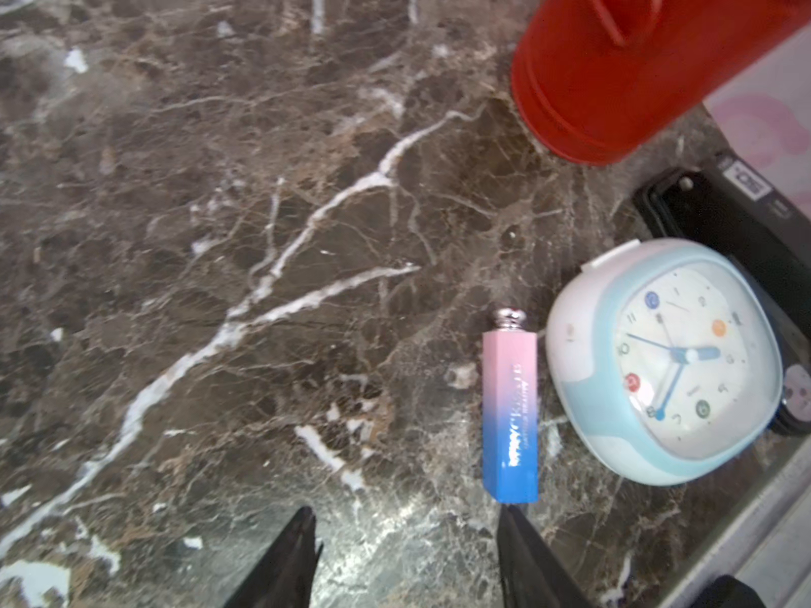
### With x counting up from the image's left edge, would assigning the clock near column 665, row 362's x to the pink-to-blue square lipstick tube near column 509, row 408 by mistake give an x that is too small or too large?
Too large.

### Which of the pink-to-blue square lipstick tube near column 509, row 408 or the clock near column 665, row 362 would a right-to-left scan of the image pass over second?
The pink-to-blue square lipstick tube.

